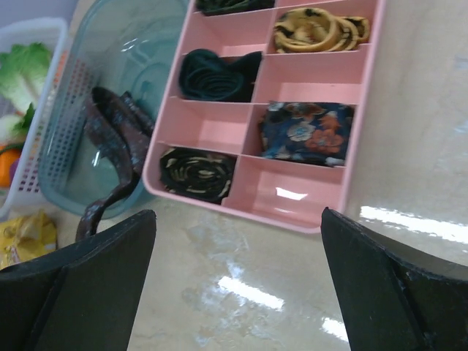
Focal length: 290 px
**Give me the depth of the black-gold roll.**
14.7 inches.

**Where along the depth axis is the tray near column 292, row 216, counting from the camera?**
13.5 inches.

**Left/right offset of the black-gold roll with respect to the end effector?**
2.2 inches to the left.

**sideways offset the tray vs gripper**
2.5 inches to the right.

